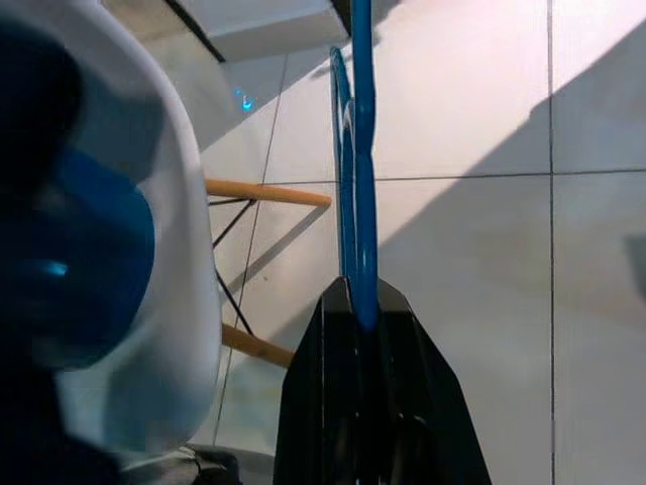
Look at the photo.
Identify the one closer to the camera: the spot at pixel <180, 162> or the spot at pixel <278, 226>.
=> the spot at pixel <180, 162>
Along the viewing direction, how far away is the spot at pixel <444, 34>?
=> about 86.5 centimeters
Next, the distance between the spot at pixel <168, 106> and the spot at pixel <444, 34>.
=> about 68.6 centimeters
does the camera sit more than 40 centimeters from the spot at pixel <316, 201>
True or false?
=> true
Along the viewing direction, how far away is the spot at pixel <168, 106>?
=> about 40.1 centimeters
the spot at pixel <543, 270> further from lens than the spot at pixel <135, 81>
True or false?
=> true
